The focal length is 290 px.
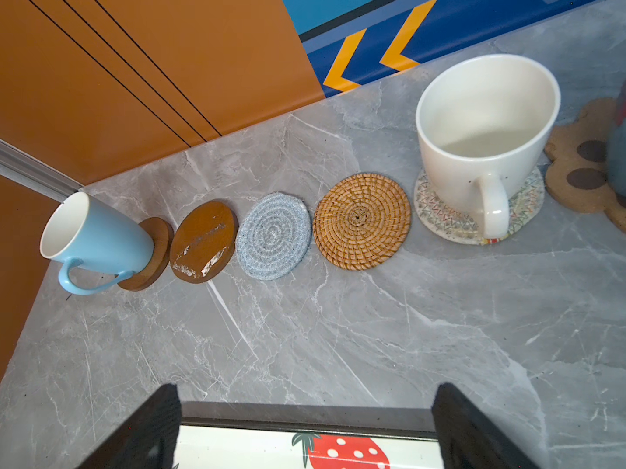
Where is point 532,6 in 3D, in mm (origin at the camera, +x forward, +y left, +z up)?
(339, -254, 247)

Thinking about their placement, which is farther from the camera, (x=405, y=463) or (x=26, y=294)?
(x=26, y=294)

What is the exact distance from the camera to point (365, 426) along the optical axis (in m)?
0.247

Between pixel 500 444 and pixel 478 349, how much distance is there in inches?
7.61

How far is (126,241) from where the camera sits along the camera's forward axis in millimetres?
384

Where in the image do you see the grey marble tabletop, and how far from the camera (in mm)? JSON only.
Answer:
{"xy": [355, 341], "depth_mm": 276}

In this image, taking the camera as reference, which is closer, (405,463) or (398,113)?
(405,463)

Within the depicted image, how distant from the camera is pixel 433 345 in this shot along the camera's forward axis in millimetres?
249

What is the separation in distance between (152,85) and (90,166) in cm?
29.1

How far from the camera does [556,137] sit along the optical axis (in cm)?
26.6

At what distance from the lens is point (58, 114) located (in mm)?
494

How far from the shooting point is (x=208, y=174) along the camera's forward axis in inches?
18.27

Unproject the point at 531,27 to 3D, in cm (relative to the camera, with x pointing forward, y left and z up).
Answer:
(32.8, -24.4, 21.6)

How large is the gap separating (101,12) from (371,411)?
0.508 m

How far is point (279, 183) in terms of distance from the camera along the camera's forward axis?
1.298 feet

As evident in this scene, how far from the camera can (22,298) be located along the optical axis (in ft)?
1.775

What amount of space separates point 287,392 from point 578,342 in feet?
0.775

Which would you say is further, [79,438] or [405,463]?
[79,438]
